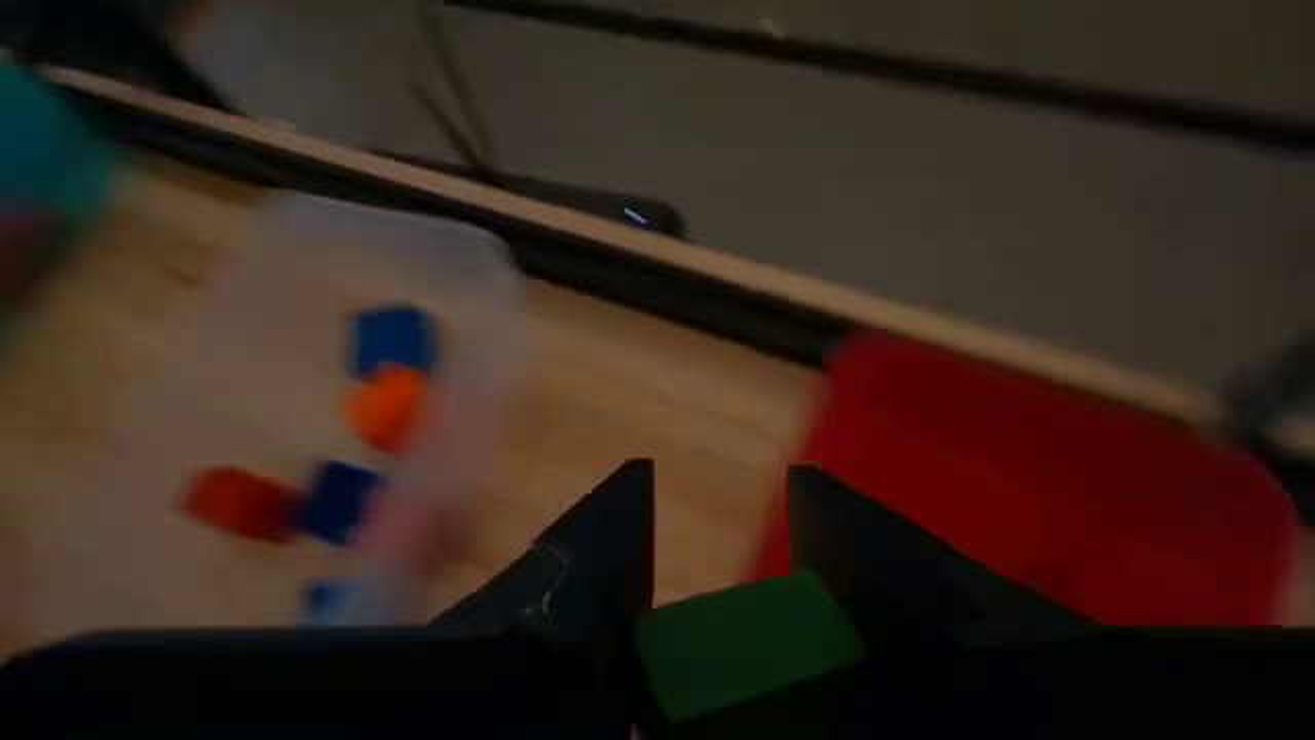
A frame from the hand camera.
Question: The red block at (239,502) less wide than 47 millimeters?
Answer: yes

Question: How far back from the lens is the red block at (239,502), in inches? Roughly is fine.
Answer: Around 11 inches.

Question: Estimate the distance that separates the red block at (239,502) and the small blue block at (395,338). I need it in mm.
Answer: 91 millimeters

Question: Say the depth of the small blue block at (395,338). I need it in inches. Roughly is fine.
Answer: It's 12 inches away.

